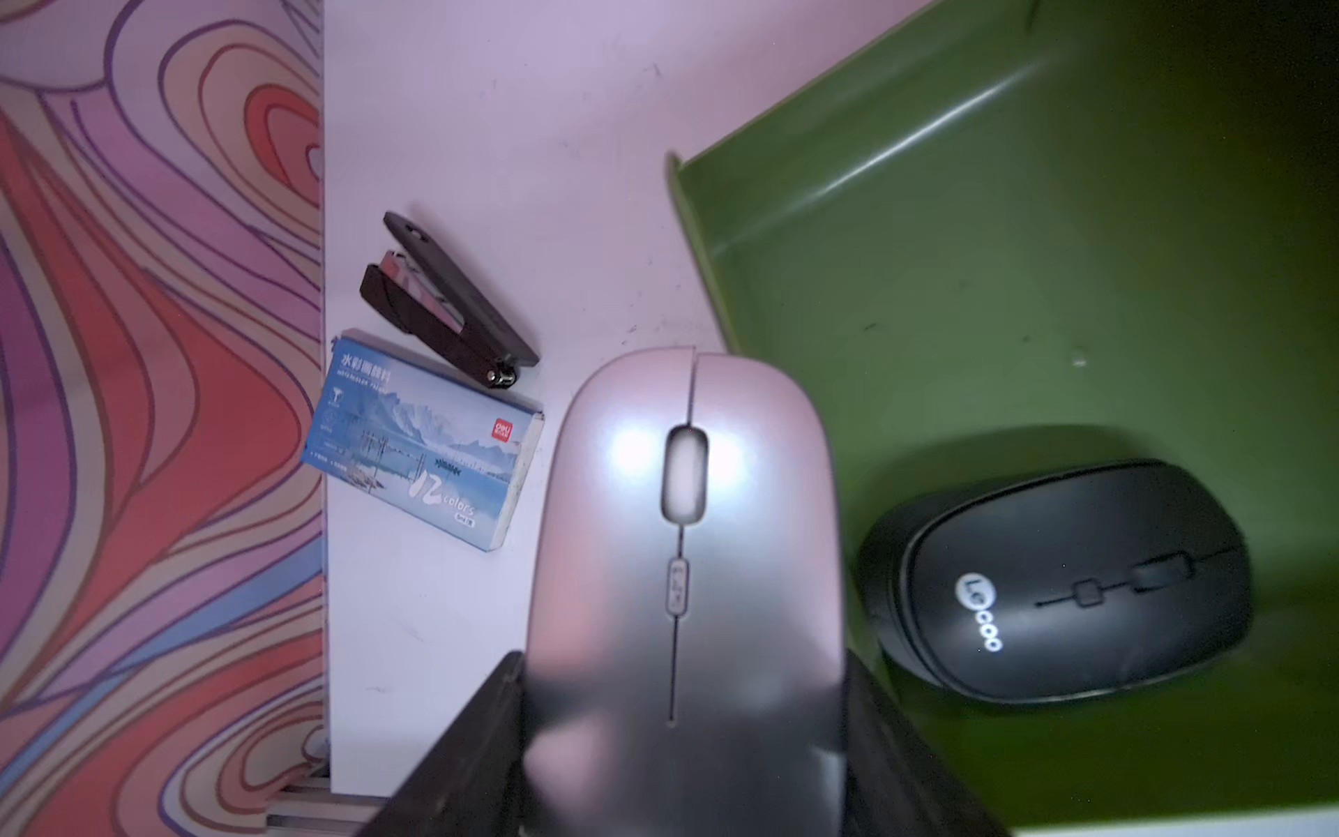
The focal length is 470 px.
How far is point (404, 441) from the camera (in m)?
0.354
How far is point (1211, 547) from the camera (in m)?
0.126
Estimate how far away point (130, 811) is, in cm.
29.1
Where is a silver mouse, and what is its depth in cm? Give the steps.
Pixel: (681, 489)
Edges: (533, 592), (842, 592)
Span in the image = 842 - 533 = 309 px
True span ≈ 5.4 cm
Depth = focal length · true span / span in the image = 470 · 5.4 / 309 = 8.2 cm
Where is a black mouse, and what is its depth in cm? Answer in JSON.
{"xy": [1067, 585], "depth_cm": 12.8}
